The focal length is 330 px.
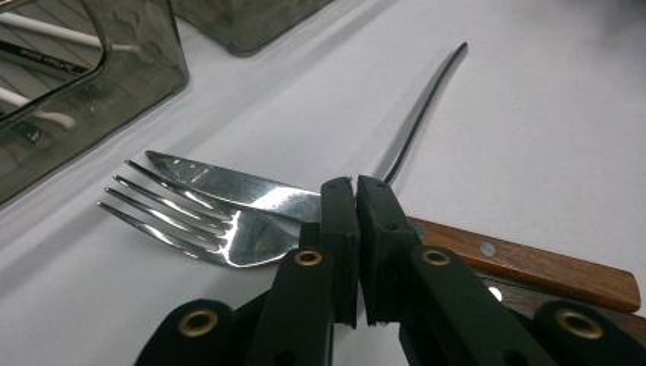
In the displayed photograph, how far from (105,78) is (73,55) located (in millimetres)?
57

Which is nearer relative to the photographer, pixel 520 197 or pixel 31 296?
pixel 31 296

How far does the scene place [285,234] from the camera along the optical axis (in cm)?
13.1

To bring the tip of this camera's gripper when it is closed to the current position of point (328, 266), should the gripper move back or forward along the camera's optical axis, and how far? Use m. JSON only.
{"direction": "back", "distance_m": 0.046}

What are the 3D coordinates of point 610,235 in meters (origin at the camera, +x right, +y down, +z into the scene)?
(0.133, 0.024, 0.152)

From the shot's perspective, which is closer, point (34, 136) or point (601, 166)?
point (34, 136)

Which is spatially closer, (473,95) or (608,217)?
(608,217)

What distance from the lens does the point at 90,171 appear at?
0.136 m

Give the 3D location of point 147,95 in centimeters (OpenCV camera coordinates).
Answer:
(-7.9, -4.0, 14.8)

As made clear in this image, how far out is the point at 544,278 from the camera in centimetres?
11.7

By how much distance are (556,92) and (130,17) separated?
0.229 meters

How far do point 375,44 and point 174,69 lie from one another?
117mm

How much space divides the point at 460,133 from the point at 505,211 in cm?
4.6

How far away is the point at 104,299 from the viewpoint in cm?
11.2

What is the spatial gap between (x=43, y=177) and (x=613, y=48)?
0.346 metres

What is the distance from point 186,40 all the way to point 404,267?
0.176 m

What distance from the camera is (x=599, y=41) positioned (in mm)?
235

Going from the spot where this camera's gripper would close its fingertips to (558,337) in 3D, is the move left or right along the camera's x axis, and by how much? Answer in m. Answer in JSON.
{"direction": "right", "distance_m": 0.028}

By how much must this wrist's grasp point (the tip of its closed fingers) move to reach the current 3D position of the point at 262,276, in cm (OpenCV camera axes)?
(-3.2, 2.7, 1.0)

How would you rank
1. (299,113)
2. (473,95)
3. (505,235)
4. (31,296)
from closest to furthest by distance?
(31,296) < (505,235) < (299,113) < (473,95)

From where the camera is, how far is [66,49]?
16.2cm

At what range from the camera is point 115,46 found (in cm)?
12.2

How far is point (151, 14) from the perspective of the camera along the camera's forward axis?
129mm

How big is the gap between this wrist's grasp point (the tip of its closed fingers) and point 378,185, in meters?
0.017

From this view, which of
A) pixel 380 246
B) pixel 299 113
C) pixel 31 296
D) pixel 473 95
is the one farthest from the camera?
pixel 473 95

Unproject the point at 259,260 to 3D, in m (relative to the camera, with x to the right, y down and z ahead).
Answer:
(-0.024, 0.029, 0.126)

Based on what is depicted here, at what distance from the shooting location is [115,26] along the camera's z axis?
4.65 inches
